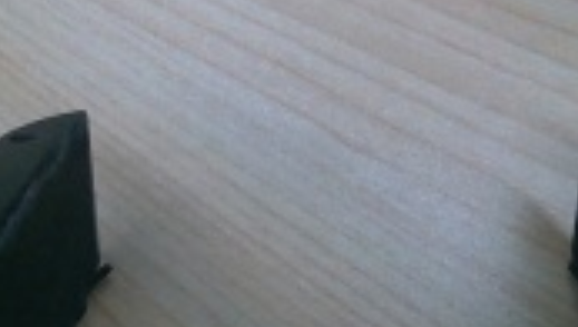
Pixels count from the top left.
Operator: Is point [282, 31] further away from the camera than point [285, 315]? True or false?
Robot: true
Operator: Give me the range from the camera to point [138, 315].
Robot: I'd estimate 10 cm.
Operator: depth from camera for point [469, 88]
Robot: Approximately 12 cm.
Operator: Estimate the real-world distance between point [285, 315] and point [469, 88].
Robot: Around 5 cm.
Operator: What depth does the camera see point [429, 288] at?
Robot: That's 10 cm.
